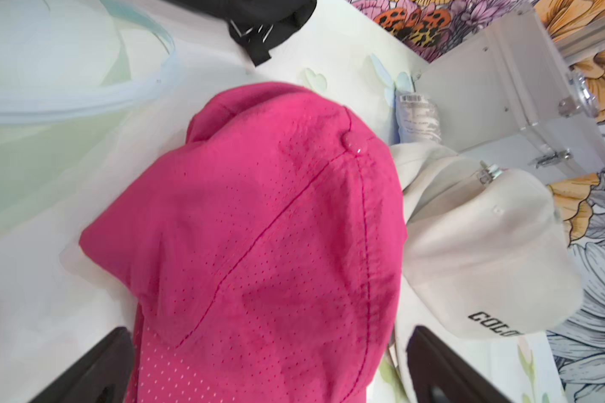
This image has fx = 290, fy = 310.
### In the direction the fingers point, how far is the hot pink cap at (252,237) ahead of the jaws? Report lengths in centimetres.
6 centimeters

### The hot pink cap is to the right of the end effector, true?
no

